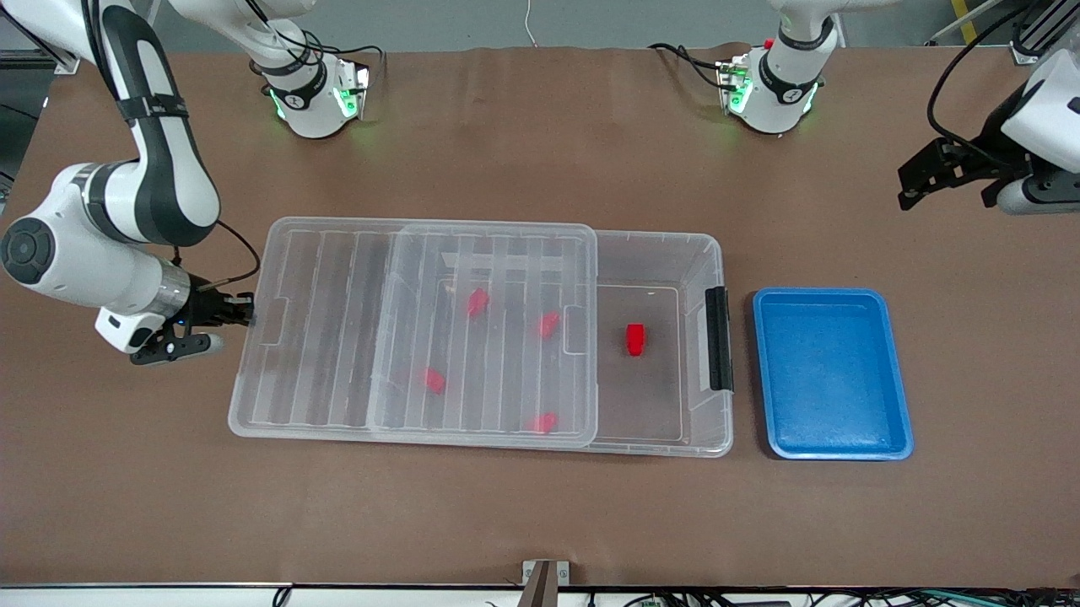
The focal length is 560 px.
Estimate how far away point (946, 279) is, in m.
1.15
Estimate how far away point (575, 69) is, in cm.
135.1
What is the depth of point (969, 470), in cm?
101.3
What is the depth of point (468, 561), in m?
0.98
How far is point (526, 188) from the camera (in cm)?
124.9
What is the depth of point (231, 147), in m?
1.30
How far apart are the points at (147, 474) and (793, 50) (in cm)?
146.9
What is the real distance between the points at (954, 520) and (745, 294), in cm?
53.3
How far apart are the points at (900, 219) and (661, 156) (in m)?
0.53
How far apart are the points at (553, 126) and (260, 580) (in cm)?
108.7
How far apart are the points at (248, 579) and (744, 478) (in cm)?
90.2
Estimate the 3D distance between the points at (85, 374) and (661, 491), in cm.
114.7
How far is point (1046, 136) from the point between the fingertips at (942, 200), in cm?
21.6
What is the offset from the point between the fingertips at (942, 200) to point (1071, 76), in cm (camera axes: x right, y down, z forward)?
-5.2, -5.5, -20.4
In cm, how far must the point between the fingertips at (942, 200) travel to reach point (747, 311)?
52.6
